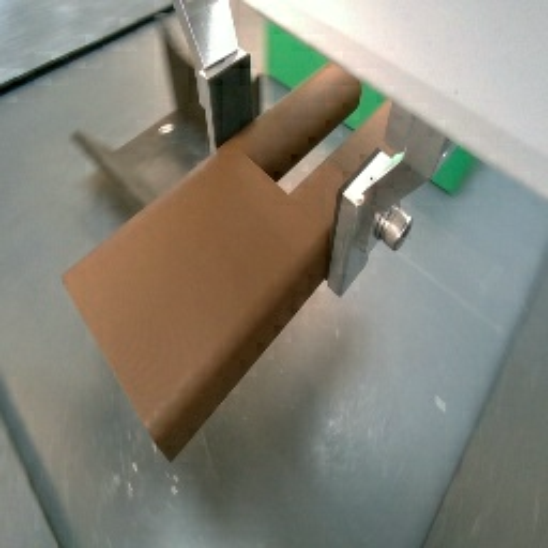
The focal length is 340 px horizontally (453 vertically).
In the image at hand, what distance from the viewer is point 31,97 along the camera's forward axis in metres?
0.368

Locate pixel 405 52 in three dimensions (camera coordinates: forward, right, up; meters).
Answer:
(0.065, 0.027, 0.033)

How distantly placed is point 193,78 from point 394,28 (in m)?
0.261

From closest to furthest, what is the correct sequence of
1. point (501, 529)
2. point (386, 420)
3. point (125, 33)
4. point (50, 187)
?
point (501, 529)
point (386, 420)
point (50, 187)
point (125, 33)

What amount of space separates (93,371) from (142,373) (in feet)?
0.449

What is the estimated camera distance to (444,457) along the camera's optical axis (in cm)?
18.8

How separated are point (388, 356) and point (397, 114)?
5.59 inches

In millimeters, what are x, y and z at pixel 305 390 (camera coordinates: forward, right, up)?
(207, 23, -54)

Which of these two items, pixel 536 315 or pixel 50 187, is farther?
pixel 50 187

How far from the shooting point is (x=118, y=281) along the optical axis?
0.115 meters

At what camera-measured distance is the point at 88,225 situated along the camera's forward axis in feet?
0.901

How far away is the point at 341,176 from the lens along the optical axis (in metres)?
0.137

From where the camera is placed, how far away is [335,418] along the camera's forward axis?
0.652ft

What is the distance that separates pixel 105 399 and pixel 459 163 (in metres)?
0.295

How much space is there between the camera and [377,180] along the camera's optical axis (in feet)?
0.351

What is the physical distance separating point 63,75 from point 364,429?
0.432 meters

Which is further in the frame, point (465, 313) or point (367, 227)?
point (465, 313)

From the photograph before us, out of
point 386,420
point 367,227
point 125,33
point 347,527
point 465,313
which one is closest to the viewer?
point 367,227

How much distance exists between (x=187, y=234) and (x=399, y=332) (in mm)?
162

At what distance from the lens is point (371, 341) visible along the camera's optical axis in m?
0.223

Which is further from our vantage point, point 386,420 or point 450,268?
point 450,268

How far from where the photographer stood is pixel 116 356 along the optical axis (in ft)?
0.339

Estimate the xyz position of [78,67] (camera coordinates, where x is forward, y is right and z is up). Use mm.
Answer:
(399, -228, 187)
